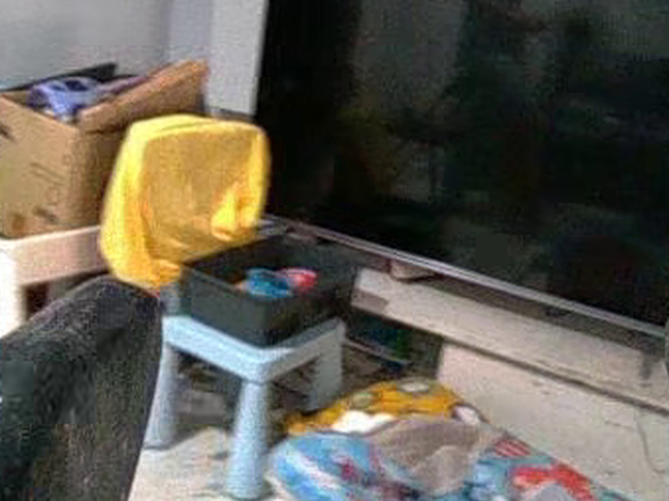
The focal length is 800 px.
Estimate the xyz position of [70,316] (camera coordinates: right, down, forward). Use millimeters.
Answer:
(-28, 7, 84)

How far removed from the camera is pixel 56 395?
0.232 feet

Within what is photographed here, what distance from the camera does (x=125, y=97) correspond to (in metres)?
1.424

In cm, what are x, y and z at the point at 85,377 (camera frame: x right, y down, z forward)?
(-2.4, 1.2, 7.6)

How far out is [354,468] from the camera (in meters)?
1.059

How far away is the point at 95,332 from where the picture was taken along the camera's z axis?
8.3cm

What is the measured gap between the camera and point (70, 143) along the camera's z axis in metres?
1.406

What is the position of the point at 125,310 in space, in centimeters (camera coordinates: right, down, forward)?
(-2.4, 0.7, 9.1)

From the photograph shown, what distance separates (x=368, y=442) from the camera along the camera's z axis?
111.7cm

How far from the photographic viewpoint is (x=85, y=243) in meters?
1.485

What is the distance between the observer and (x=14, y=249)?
4.523 feet

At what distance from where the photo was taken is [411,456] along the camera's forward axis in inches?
46.50
